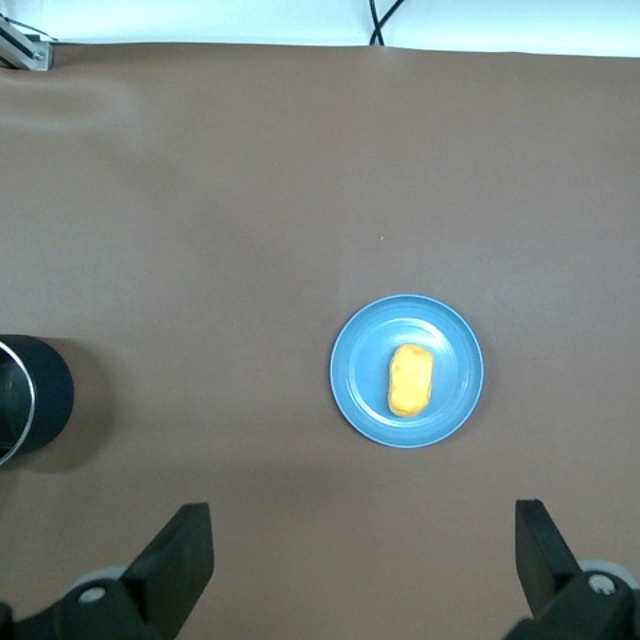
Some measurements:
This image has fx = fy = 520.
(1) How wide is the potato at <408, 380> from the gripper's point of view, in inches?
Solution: 2.0
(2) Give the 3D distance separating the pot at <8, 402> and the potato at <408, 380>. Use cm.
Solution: 53.3
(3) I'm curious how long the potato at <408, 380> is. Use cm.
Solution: 9.1
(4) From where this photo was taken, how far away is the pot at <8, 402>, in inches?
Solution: 26.7
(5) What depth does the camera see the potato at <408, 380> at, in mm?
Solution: 635
